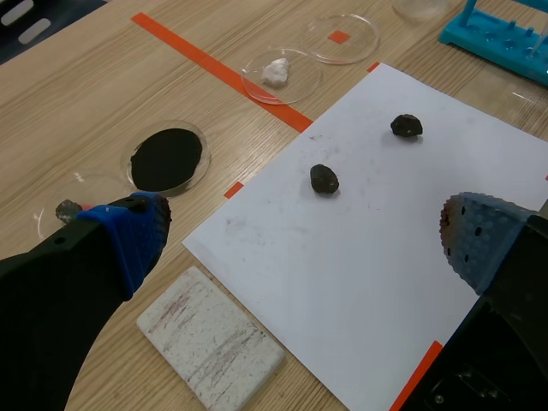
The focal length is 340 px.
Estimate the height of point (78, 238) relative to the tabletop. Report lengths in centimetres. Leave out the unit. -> 20.5
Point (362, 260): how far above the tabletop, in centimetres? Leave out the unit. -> 0.0
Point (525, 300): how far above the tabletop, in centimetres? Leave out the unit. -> 18.8
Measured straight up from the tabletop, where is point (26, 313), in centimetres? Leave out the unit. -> 21.2
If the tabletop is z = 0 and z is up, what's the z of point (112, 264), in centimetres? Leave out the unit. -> 19.0
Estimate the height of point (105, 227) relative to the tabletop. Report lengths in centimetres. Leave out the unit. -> 19.8
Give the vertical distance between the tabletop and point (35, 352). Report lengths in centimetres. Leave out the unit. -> 20.7
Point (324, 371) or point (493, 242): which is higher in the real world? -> point (493, 242)
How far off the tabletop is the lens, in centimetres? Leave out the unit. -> 27.1
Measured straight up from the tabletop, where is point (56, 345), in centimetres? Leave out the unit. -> 20.1
